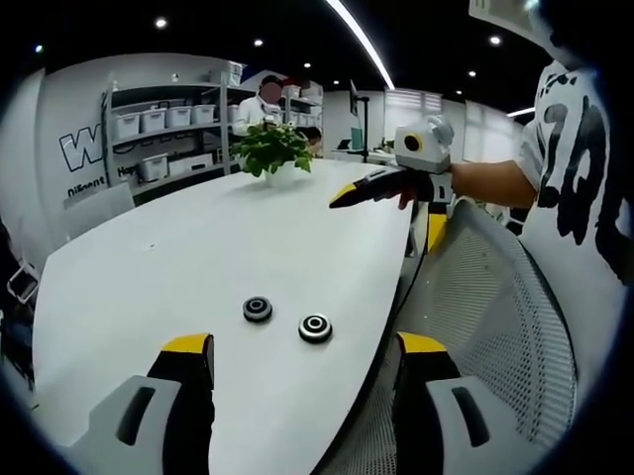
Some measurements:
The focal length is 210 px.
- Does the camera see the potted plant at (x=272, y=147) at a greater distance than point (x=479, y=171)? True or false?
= True
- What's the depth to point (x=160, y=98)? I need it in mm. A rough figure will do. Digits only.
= 1587
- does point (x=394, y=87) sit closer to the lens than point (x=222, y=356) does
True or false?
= False
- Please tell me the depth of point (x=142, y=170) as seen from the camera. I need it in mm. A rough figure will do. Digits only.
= 1687
